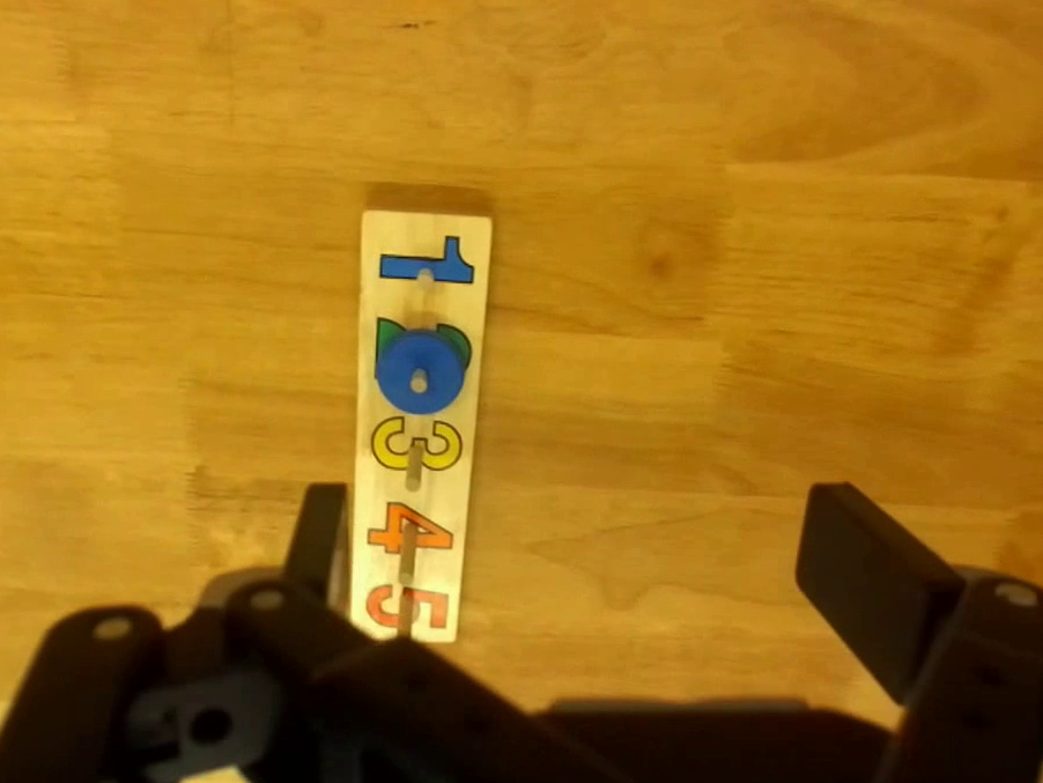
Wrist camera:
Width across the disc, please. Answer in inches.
1.5in
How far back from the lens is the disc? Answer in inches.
14.2in
